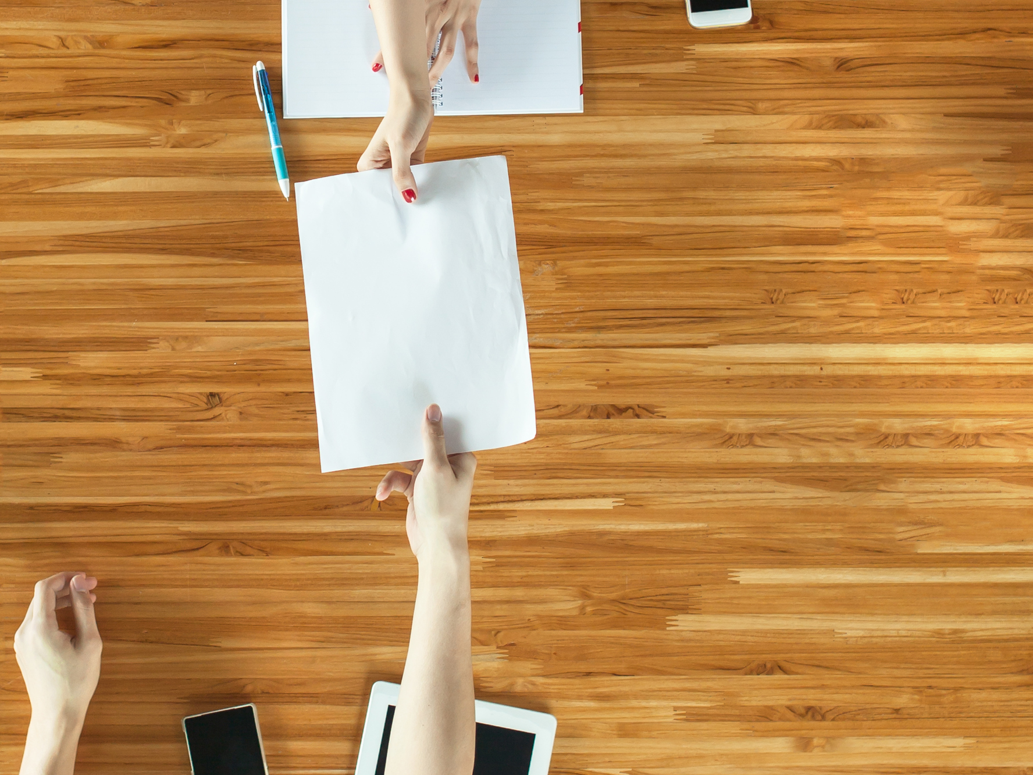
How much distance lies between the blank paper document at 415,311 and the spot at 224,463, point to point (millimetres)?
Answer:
Estimated: 290 millimetres.
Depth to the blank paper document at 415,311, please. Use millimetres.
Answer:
936 millimetres.
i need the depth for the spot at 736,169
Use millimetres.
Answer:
The spot at 736,169 sits about 1055 millimetres away.
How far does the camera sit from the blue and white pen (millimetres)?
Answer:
Estimated at 1017 millimetres.
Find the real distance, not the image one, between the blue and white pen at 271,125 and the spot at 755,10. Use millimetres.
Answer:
My estimate is 546 millimetres.
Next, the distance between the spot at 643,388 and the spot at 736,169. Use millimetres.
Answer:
I'd say 262 millimetres.
